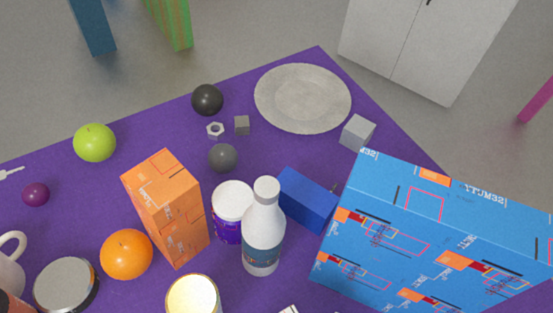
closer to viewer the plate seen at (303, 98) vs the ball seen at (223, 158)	The ball.
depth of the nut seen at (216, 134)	748 mm.
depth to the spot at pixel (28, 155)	712 mm.
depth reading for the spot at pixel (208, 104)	746 mm.
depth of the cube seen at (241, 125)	750 mm.
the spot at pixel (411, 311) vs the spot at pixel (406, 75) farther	The spot at pixel (406, 75).
